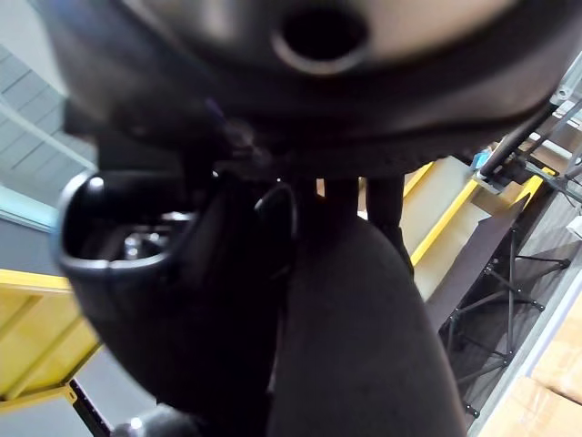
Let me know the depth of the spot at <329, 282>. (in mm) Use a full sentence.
In this image, the depth of the spot at <329, 282> is roughly 61 millimeters.
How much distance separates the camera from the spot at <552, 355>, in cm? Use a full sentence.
From where the picture was taken, the spot at <552, 355> is about 100.9 centimeters away.
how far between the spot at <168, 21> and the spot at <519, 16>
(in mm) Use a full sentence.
distance from the spot at <168, 21> to the spot at <519, 16> is roughly 56 millimeters
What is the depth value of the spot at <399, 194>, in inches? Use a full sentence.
Measured from the camera, the spot at <399, 194> is 4.0 inches away.
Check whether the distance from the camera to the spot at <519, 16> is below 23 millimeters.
no
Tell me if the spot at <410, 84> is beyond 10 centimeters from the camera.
no
